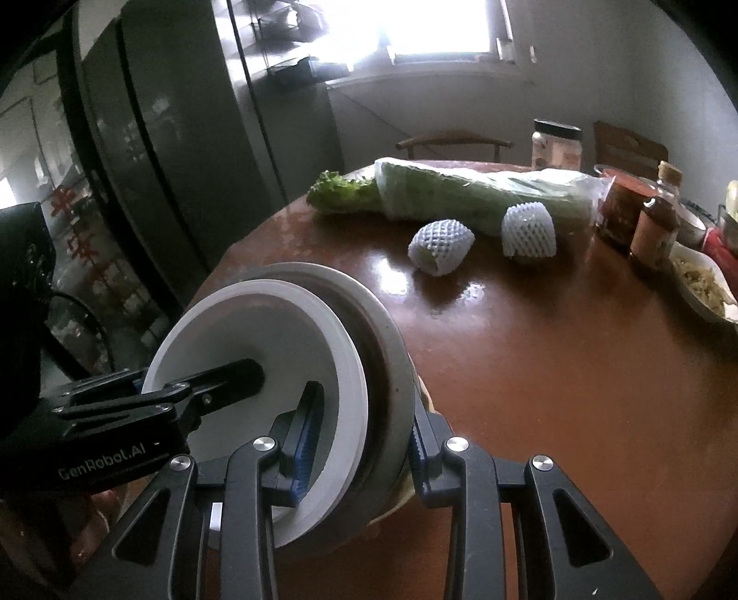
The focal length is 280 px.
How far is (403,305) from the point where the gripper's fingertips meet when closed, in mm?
149

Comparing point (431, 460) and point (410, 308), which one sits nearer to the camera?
point (431, 460)

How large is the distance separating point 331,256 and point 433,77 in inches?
44.44

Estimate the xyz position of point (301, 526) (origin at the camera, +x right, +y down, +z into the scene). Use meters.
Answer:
(-0.017, 0.058, 0.062)

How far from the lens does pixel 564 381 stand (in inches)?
7.00

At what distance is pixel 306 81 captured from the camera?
674 mm

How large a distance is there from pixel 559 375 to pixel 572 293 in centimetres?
10.8

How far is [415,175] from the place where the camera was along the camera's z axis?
12.12 inches

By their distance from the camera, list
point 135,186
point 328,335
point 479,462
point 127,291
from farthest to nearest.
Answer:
point 127,291 > point 135,186 > point 328,335 > point 479,462

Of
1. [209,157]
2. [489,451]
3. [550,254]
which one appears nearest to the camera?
[489,451]

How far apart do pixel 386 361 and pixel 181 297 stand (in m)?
1.673

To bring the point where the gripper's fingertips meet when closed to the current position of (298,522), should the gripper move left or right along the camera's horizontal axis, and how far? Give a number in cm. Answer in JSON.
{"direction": "left", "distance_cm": 1.9}

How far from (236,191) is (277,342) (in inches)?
33.62

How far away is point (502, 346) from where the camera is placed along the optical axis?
0.213 meters

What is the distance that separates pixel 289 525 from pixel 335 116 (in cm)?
142.3

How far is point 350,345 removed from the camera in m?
0.092

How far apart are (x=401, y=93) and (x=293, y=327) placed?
1299 mm

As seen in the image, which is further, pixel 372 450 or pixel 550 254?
pixel 550 254

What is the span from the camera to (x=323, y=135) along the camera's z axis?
1024 mm

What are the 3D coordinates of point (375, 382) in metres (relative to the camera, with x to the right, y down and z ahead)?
(0.004, 0.023, 0.096)

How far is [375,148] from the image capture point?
3.838 ft

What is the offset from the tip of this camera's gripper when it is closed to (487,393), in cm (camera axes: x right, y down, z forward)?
(8.8, 2.0, 5.9)

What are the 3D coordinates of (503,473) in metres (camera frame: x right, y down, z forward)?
(0.041, 0.046, 0.067)

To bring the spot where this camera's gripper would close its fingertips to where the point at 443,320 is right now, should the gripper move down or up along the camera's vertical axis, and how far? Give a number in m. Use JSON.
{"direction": "up", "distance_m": 0.032}

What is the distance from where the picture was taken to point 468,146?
3.336 feet

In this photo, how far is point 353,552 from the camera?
127 millimetres

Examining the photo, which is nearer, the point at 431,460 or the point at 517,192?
the point at 431,460
